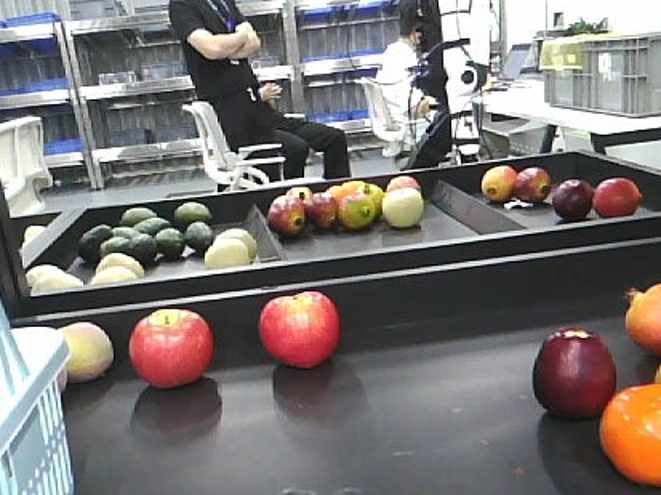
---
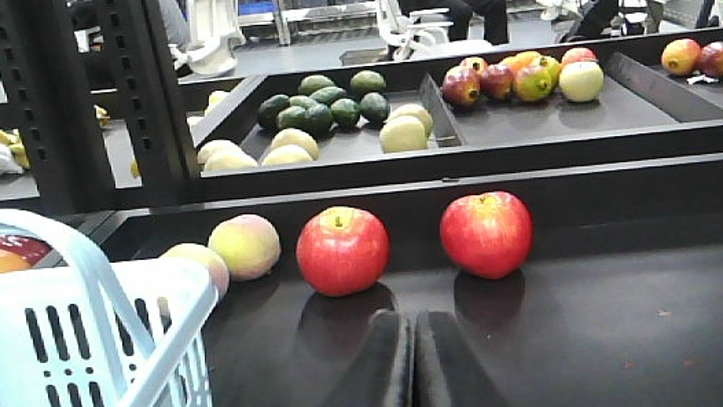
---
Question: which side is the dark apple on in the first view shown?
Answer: Right

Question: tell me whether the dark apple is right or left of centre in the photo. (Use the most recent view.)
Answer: Right

